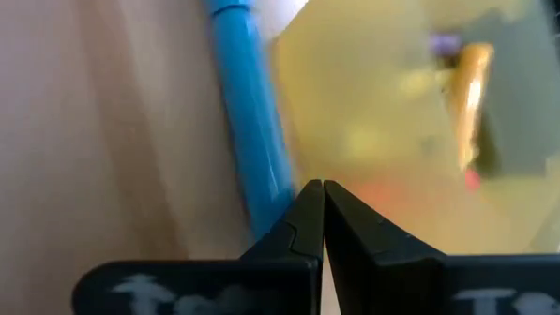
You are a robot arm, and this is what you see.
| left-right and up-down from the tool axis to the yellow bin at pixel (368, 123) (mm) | right: 13 and up: 26 |
